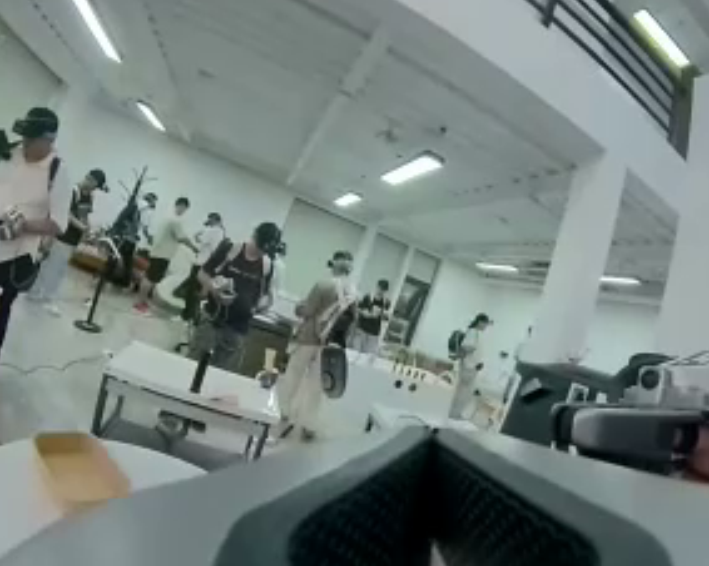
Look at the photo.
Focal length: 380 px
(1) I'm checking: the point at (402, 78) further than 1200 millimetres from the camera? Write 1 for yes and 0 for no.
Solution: 1
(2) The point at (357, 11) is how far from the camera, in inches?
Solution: I'd say 75.3 inches.
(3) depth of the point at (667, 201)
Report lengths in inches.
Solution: It's about 80.2 inches away.
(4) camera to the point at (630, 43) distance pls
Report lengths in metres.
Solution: The camera is 2.094 metres from the point at (630, 43).
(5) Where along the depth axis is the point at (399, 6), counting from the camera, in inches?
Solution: Depth: 57.4 inches.
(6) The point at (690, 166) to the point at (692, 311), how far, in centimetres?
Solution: That's roughly 115.1 centimetres.
